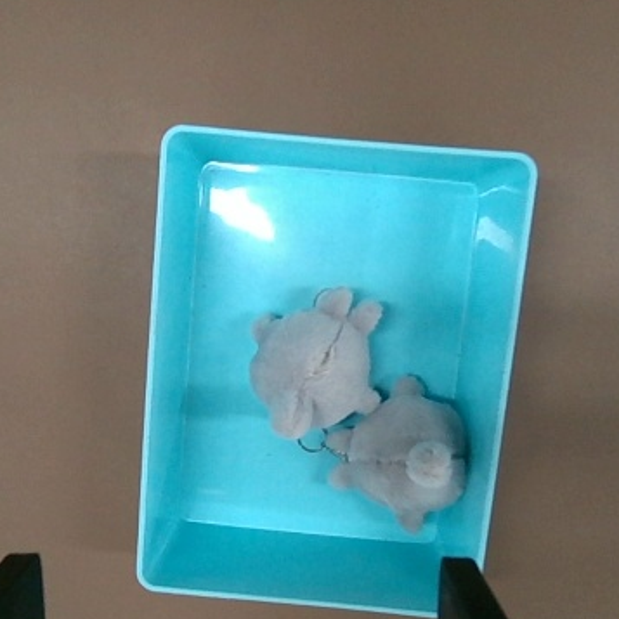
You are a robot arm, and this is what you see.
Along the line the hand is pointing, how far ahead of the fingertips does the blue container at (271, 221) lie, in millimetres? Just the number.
384
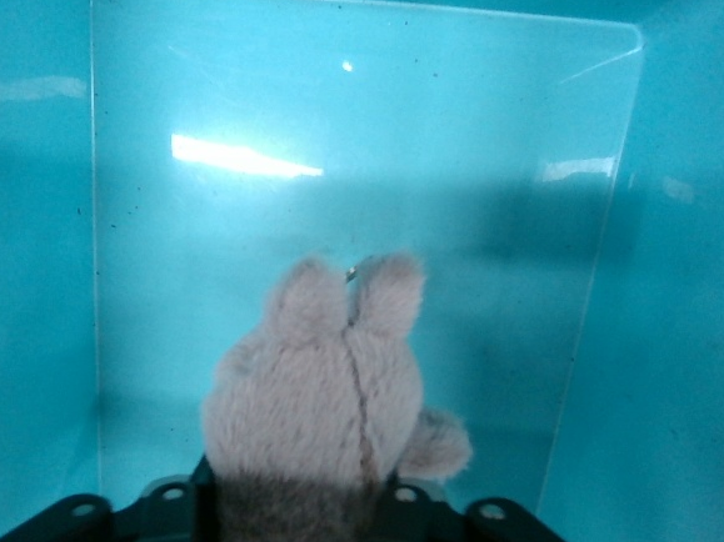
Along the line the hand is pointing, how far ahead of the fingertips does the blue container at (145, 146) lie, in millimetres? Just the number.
50
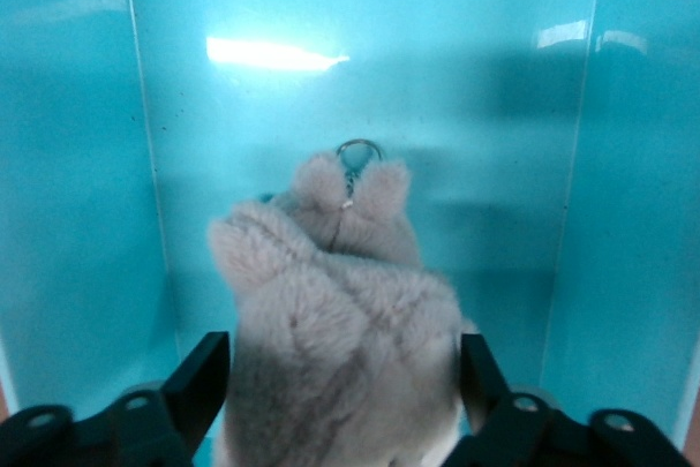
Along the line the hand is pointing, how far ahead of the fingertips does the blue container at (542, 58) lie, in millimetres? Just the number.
60
